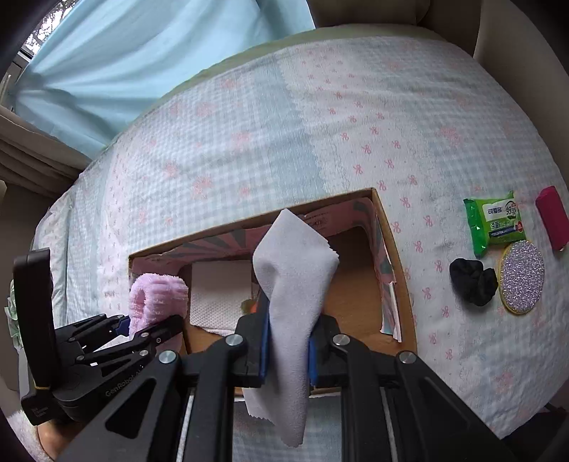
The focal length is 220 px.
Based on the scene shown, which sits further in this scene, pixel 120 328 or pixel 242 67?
pixel 242 67

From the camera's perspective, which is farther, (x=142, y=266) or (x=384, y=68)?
(x=384, y=68)

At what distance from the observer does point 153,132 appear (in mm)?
455

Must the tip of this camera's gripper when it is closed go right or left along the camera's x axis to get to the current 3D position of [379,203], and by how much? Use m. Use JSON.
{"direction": "right", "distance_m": 0.079}

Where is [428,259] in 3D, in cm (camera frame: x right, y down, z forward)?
(18.3, 2.0, 23.6)

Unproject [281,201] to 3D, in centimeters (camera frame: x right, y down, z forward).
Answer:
(-0.6, -6.0, 30.8)

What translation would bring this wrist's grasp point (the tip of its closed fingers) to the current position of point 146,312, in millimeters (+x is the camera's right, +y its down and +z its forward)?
(-121, 23, 24)

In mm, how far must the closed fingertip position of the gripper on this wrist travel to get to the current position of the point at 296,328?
37

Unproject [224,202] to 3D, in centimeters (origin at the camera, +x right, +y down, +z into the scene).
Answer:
(-9.8, -6.5, 33.6)

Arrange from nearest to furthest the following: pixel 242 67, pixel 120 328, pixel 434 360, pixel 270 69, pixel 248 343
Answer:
pixel 248 343
pixel 120 328
pixel 434 360
pixel 270 69
pixel 242 67

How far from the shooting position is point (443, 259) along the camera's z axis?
23.0 centimetres

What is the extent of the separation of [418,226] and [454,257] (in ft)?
0.224

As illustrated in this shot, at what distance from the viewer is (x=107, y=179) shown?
1.626 ft

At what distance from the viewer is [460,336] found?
19.8 cm

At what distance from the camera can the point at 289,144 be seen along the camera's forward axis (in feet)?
1.052

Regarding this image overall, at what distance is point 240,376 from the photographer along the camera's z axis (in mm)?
63

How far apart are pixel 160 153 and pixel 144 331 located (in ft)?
1.414

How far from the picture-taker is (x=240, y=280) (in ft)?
0.960

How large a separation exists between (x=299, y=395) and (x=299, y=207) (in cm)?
15.1

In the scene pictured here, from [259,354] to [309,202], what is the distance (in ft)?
0.472

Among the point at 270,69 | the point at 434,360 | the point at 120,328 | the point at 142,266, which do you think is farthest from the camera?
the point at 270,69

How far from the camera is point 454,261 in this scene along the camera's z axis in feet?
0.694

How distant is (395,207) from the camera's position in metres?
0.261

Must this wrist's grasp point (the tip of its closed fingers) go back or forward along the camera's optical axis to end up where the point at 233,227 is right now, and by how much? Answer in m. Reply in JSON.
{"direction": "forward", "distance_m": 0.082}

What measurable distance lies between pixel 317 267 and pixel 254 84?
452 mm

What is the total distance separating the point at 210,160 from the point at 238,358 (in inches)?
14.48
